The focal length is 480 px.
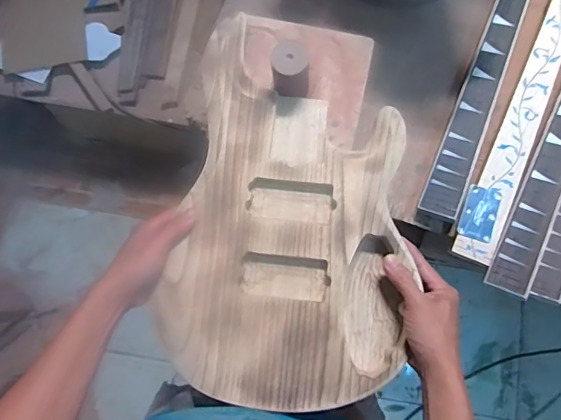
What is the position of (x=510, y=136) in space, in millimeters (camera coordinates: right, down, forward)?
(356, -114, 719)

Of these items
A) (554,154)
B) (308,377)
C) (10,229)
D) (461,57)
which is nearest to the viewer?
(308,377)

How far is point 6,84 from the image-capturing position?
1175mm

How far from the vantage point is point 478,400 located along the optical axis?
1.35m

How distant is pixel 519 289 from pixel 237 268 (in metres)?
0.40

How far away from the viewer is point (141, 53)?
1.20m

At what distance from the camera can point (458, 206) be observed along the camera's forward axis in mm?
706

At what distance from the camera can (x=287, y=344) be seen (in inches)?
21.93

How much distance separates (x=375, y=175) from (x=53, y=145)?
4.012 ft

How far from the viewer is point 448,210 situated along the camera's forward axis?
0.71 m

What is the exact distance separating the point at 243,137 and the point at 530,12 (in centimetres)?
55.1

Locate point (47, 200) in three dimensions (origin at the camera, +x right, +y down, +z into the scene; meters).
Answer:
(-0.709, -0.032, 1.493)

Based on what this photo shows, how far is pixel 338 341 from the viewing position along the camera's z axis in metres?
0.55

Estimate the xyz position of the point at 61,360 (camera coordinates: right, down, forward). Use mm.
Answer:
(-213, 146, 486)

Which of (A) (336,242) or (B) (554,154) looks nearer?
(A) (336,242)

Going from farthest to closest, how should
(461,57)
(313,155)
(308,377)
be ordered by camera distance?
(461,57), (313,155), (308,377)

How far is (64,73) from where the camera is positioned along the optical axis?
1170 mm

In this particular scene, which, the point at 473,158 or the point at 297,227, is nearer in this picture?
the point at 297,227

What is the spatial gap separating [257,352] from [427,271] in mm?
221

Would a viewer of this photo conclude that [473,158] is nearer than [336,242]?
No

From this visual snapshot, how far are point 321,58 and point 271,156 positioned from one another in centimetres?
17.1

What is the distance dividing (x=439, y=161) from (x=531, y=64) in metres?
0.22

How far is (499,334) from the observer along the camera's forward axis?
4.486ft
